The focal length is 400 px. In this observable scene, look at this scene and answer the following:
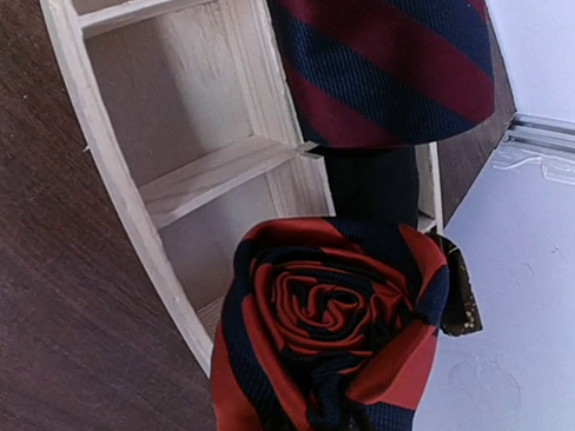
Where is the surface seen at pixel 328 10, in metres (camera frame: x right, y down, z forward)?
(0.013, -0.069, 0.123)

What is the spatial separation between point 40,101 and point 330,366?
0.151 meters

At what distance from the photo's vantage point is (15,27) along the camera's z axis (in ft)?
0.414

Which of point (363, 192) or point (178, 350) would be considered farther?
point (178, 350)

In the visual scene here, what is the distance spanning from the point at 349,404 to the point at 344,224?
6.2 centimetres

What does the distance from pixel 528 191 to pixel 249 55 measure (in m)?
0.375

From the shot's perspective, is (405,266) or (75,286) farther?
(75,286)

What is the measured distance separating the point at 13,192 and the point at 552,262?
1.405 feet

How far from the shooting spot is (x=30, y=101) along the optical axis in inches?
5.51

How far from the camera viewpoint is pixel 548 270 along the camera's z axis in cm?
33.1

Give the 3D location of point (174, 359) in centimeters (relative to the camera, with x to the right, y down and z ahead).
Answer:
(-6.6, 8.3, 21.6)

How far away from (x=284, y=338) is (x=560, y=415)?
0.973 feet

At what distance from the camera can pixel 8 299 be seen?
0.154m

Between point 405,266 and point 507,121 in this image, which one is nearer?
point 405,266

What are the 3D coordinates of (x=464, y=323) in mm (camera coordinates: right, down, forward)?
(101, 63, 209)

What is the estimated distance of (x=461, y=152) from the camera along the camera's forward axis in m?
0.330

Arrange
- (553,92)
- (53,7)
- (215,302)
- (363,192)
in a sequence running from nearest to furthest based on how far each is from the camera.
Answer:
(53,7)
(363,192)
(215,302)
(553,92)

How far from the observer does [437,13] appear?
117mm

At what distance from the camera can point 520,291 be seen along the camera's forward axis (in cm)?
33.6

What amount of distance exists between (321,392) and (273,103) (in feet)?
0.411

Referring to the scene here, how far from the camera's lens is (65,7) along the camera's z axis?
0.313 feet

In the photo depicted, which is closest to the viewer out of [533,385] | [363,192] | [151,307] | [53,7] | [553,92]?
[53,7]

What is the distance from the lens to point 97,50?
0.149 m
